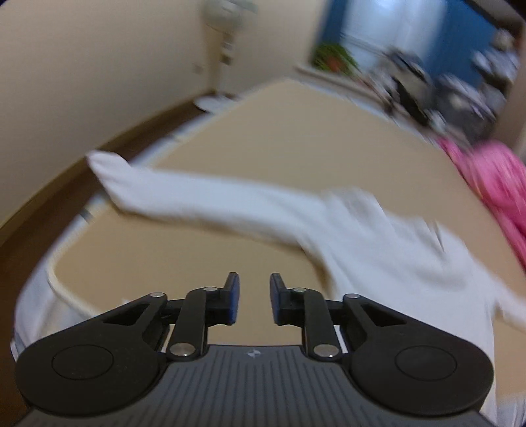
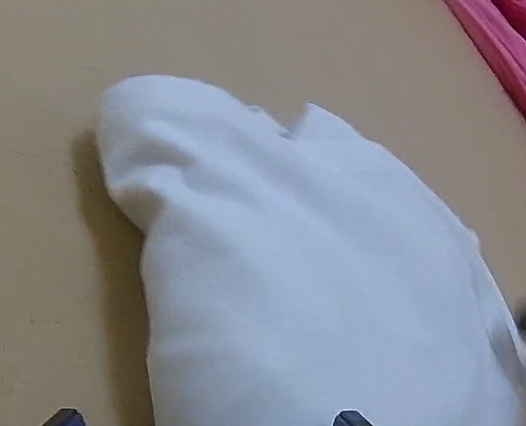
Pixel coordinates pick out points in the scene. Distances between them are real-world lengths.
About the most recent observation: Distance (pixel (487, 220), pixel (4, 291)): 433mm
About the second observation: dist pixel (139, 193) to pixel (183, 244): 24mm
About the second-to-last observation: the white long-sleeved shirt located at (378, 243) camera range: 440mm
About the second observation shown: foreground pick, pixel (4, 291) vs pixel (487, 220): pixel (4, 291)
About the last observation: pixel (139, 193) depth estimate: 187mm
